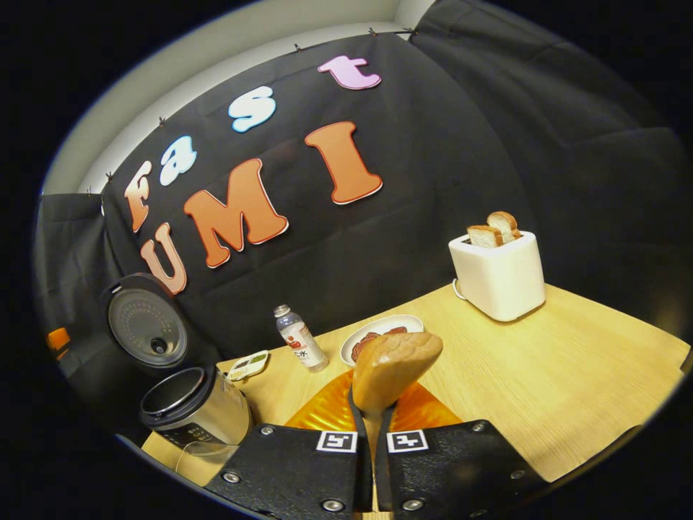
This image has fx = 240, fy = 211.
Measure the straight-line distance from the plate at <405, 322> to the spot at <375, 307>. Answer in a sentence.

The distance from the plate at <405, 322> to the spot at <375, 307> is 23.9 cm.

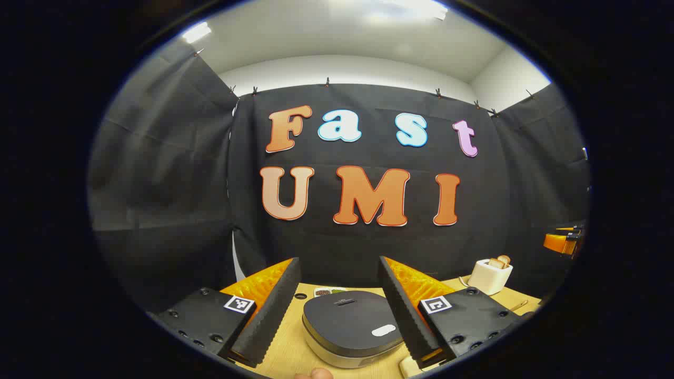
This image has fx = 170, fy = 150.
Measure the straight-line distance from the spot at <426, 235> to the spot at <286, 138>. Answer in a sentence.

The distance from the spot at <426, 235> to the spot at <286, 138> is 96.3 cm.

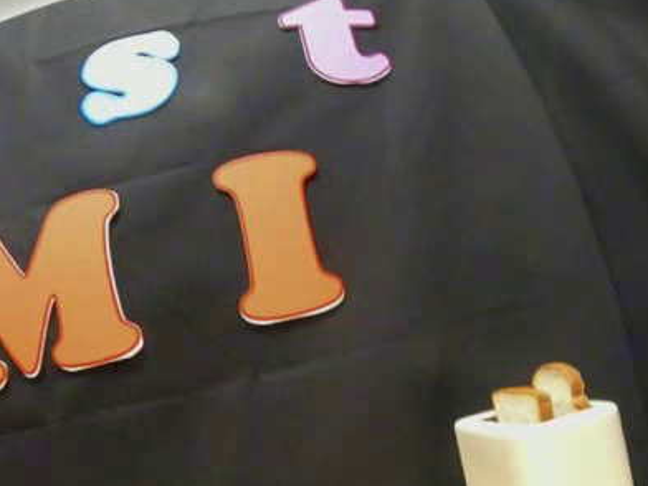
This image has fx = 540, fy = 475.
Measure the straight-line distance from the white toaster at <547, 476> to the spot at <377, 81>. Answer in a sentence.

The distance from the white toaster at <547, 476> to the spot at <377, 81> is 81.5 cm.

